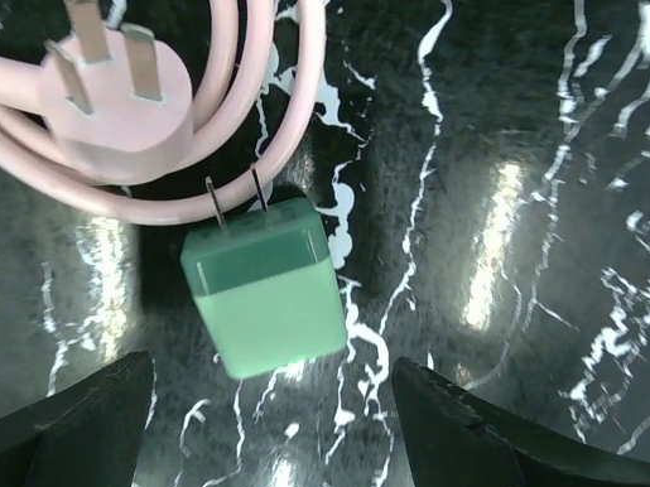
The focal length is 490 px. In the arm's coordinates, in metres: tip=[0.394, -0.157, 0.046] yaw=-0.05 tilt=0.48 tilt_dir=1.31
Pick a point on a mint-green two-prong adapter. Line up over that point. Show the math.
Mint-green two-prong adapter: pixel (266, 290)
Spot straight below the gripper: (272, 367)
Gap right in the image ≈ -0.002 m
Gap up in the image ≈ 0.026 m
Image right, in the arm's axes = (cos(yaw), sin(yaw)) = (cos(-0.05), sin(-0.05)) = (0.999, -0.050)
Image up, in the arm's axes = (-sin(yaw), cos(yaw)) = (0.050, 0.999)
Move = gap right × image right + gap up × image up = -0.002 × (0.999, -0.050) + 0.026 × (0.050, 0.999) = (-0.001, 0.026) m
Target = tip + move = (0.394, -0.157) + (-0.001, 0.026) = (0.393, -0.131) m
Length of the move = √((-0.001)² + 0.026²) = 0.026 m
Lined up before moving (within 0.02 m)? 0.026 ≥ 0.02, so no
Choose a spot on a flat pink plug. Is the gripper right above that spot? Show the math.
Flat pink plug: pixel (115, 106)
Spot straight below the gripper: (272, 367)
Gap right in the image ≈ -0.039 m
Gap up in the image ≈ 0.074 m
Image right, in the arm's axes = (cos(yaw), sin(yaw)) = (cos(-0.05), sin(-0.05)) = (0.999, -0.050)
Image up, in the arm's axes = (-sin(yaw), cos(yaw)) = (0.050, 0.999)
Move = gap right × image right + gap up × image up = -0.039 × (0.999, -0.050) + 0.074 × (0.050, 0.999) = (-0.035, 0.076) m
Target = tip + move = (0.394, -0.157) + (-0.035, 0.076) = (0.359, -0.081) m
Length of the move = √((-0.035)² + 0.076²) = 0.084 m
Lined up (within 0.02 m)? 0.084 ≥ 0.02, so no
